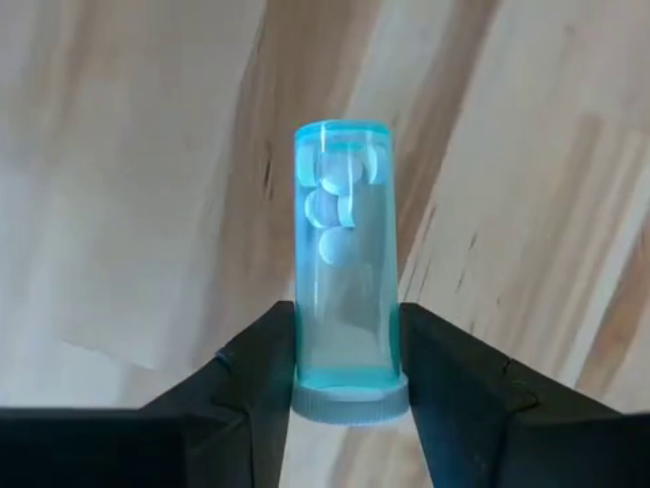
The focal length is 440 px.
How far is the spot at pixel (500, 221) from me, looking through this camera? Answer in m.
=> 0.188 m
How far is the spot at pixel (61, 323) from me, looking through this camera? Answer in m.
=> 0.190 m
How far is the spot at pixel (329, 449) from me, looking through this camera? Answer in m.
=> 0.200 m
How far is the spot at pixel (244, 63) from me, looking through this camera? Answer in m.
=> 0.177 m
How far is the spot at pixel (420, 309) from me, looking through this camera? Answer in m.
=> 0.101 m
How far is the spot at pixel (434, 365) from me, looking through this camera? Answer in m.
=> 0.082 m
